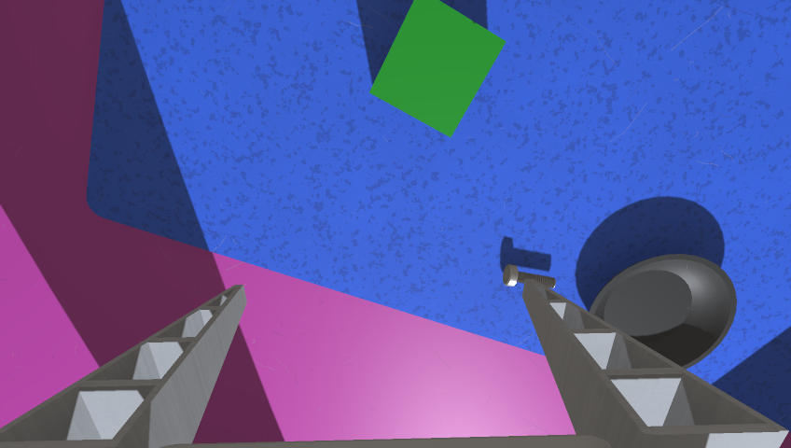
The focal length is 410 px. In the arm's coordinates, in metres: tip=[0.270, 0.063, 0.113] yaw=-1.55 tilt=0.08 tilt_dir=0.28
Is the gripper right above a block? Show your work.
Block: pixel (437, 64)
Going straight down, the gripper lands at: (388, 208)
Gap right in the picture ≈ 0.019 m
Gap up in the picture ≈ 0.069 m
Picture right, in the arm's axes = (cos(yaw), sin(yaw)) = (cos(-1.55), sin(-1.55)) = (0.021, -1.000)
Picture up, in the arm's axes = (-sin(yaw), cos(yaw)) = (1.000, 0.021)
Move = gap right * picture right + gap up * picture up = 0.019 * (0.021, -1.000) + 0.069 * (1.000, 0.021) = (0.069, -0.018) m
Target = tip + move = (0.270, 0.063) + (0.069, -0.018) = (0.339, 0.045) m
Length of the move = sqrt(0.069^2 + (-0.018)^2) = 0.071 m
Lined up (within 0.02 m)? 0.071 >= 0.02, so no
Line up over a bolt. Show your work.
Bolt: pixel (519, 276)
Going straight down, the gripper lands at: (388, 208)
Gap right in the picture ≈ 0.067 m
Gap up in the picture ≈ -0.035 m
Picture right, in the arm's axes = (cos(yaw), sin(yaw)) = (cos(-1.55), sin(-1.55)) = (0.021, -1.000)
Picture up, in the arm's axes = (-sin(yaw), cos(yaw)) = (1.000, 0.021)
Move = gap right * picture right + gap up * picture up = 0.067 * (0.021, -1.000) + (-0.035) * (1.000, 0.021) = (-0.034, -0.068) m
Target = tip + move = (0.270, 0.063) + (-0.034, -0.068) = (0.236, -0.005) m
Length of the move = sqrt((-0.034)^2 + (-0.068)^2) = 0.076 m
Lined up before moving (within 0.02 m)? 0.076 >= 0.02, so no
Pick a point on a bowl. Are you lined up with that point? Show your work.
Bowl: pixel (671, 305)
Going straight down, the gripper lands at: (388, 208)
Gap right in the picture ≈ 0.154 m
Gap up in the picture ≈ -0.055 m
Picture right, in the arm's axes = (cos(yaw), sin(yaw)) = (cos(-1.55), sin(-1.55)) = (0.021, -1.000)
Picture up, in the arm's axes = (-sin(yaw), cos(yaw)) = (1.000, 0.021)
Move = gap right * picture right + gap up * picture up = 0.154 * (0.021, -1.000) + (-0.055) * (1.000, 0.021) = (-0.052, -0.155) m
Target = tip + move = (0.270, 0.063) + (-0.052, -0.155) = (0.218, -0.092) m
Length of the move = sqrt((-0.052)^2 + (-0.155)^2) = 0.163 m
Lined up (within 0.02 m)? 0.163 >= 0.02, so no
